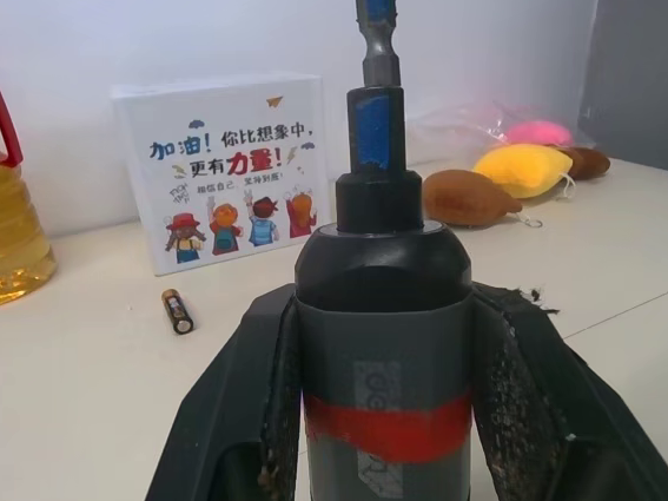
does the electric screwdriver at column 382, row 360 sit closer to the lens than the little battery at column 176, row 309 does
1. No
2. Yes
2
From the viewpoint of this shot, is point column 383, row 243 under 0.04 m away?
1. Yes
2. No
2
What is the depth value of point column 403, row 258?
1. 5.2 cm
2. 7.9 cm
2
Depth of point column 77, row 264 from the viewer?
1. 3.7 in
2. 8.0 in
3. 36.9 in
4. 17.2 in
4
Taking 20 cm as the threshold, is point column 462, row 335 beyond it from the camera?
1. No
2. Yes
1
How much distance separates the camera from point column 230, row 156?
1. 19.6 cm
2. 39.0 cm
2
